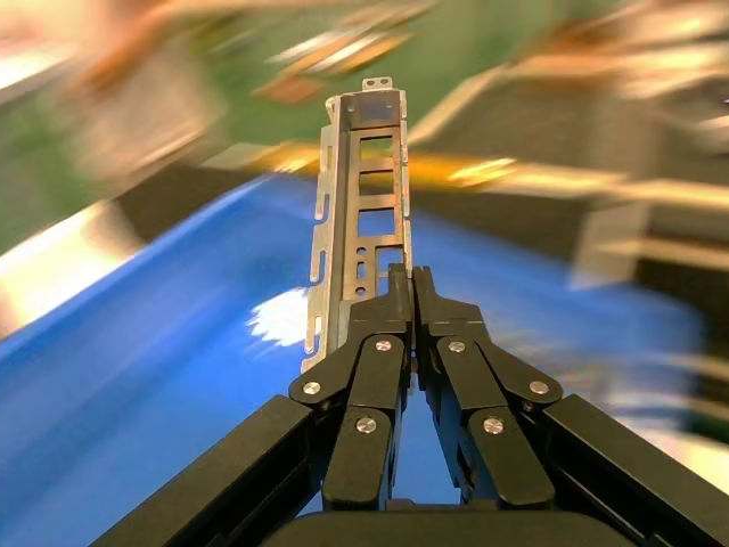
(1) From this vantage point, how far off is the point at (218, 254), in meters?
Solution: 0.401 m.
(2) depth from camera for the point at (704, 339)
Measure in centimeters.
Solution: 39.3 cm.
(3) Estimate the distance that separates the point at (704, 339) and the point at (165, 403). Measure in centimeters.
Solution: 41.5 cm.
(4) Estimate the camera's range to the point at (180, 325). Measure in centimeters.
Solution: 37.3 cm.
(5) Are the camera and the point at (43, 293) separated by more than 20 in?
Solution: No.
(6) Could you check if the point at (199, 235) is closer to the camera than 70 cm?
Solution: Yes.
